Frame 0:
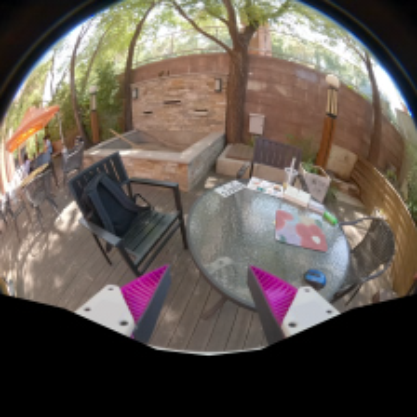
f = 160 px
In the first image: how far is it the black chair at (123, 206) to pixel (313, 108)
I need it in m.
3.84 m
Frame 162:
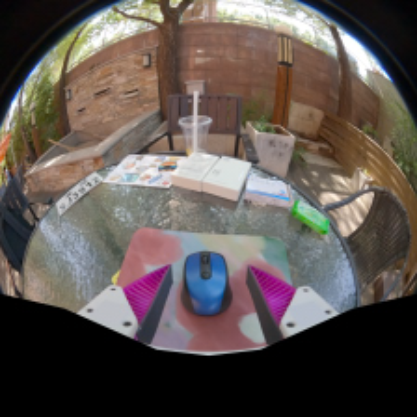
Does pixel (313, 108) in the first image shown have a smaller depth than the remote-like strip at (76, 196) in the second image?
No
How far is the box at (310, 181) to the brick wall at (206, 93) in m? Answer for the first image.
2.72 m
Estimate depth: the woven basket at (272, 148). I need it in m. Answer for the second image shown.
1.41 m
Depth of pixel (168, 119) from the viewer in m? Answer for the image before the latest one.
3.46 m
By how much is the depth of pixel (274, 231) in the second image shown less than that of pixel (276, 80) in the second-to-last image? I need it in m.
2.12 m
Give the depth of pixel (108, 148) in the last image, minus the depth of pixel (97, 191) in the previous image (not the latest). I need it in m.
0.48 m
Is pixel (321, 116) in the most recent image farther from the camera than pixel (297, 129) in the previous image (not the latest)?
No
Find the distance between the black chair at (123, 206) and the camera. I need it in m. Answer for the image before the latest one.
1.01 m
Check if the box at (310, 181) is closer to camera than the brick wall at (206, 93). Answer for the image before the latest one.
Yes
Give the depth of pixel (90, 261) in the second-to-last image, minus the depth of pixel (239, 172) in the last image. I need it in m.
0.86 m
